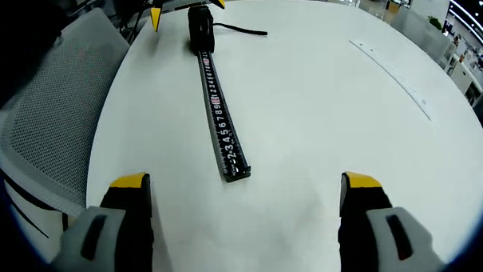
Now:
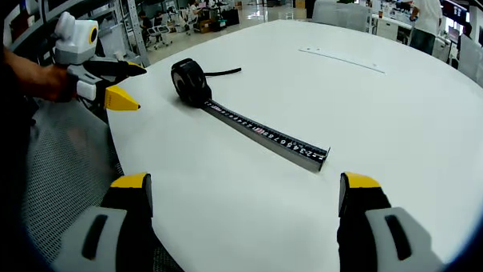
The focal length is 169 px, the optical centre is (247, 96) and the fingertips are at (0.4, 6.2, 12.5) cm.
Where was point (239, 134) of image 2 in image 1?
[201, 94]
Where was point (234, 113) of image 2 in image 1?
[215, 72]
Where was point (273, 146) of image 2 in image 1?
[211, 123]
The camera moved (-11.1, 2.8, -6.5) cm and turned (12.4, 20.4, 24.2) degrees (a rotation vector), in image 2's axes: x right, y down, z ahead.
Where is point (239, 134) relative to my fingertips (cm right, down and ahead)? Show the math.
Match in image 1: (201, 94)
Lens distortion: small
With the camera's turn undone = (201, 94) rotated by (-12.4, -20.4, -24.2) degrees = (137, 172)
Disparity in x = 137 − 239 = -102 px
Pixels from centre = 137 − 247 = -110 px
Depth = (focal length × move right − pixels from centre × move ahead) / disparity = (169 × (-11.1) − (-110) × (-6.5)) / (-102) = (-1875.9 − 715) / (-102) = -2590.9 / (-102) = 25.4 cm
Right of the camera = (x − centre x) × depth / focal length = (239 − 247) × 25.4 / 169 = -1.2 cm
Down from the camera = (y − centre y) × depth / focal length = (134 − 96) × 25.4 / 169 = 5.7 cm
Offset = (right, down, depth) − fingertips = (-1.2, 5.7, 25.4) − (0.4, 6.2, 12.5) = (-1.6, -0.5, 12.9) cm
Between the fingers? no
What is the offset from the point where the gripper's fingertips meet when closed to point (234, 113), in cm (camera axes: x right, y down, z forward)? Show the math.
Match in image 1: (215, 72)
Lens distortion: small
With the camera's turn undone = (215, 72) rotated by (-12.4, -20.4, -24.2) degrees = (146, 139)
Disparity in x = 146 − 234 = -88 px
Pixels from centre = 146 − 247 = -101 px
Depth = (focal length × move right − pixels from centre × move ahead) / disparity = (169 × (-11.1) − (-101) × (-6.5)) / (-88) = (-1875.9 − 656.5) / (-88) = -2532.4 / (-88) = 28.8 cm
Right of the camera = (x − centre x) × depth / focal length = (234 − 247) × 28.8 / 169 = -2.2 cm
Down from the camera = (y − centre y) × depth / focal length = (113 − 96) × 28.8 / 169 = 2.9 cm
Offset = (right, down, depth) − fingertips = (-2.2, 2.9, 28.8) − (0.4, 6.2, 12.5) = (-2.6, -3.3, 16.3) cm
Between the fingers? no
